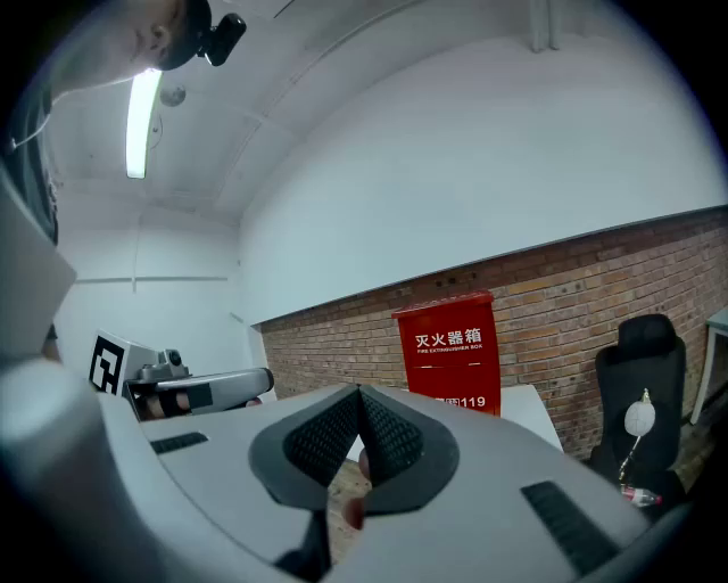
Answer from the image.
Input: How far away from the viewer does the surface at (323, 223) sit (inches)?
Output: 49.1 inches
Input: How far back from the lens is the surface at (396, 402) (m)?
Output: 0.090 meters
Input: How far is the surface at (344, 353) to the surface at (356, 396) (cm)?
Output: 131.1 centimeters
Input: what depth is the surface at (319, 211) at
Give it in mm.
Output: 1279 millimeters
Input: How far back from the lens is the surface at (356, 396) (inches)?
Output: 4.1 inches
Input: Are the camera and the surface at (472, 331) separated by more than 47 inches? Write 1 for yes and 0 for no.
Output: 0
